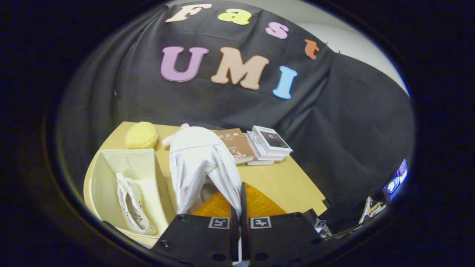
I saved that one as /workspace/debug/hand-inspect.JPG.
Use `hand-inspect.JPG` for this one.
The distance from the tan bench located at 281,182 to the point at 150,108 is 40.9 inches.
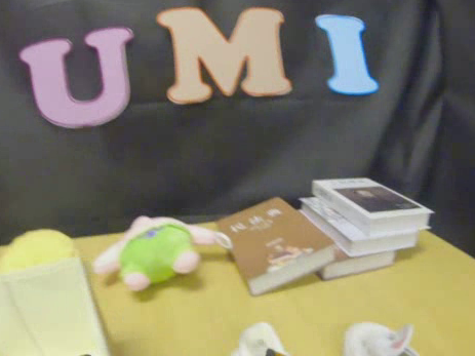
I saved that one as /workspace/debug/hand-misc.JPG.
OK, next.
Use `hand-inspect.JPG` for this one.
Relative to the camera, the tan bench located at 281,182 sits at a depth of 21.5 inches.
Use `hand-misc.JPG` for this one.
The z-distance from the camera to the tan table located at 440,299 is 18.7 inches.
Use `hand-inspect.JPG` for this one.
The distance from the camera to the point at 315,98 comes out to 35.9 inches.
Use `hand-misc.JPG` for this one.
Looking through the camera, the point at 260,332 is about 12.7 inches away.
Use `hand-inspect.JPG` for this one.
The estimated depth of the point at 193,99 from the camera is 31.1 inches.
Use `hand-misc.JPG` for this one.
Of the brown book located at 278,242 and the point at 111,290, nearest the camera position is the point at 111,290.
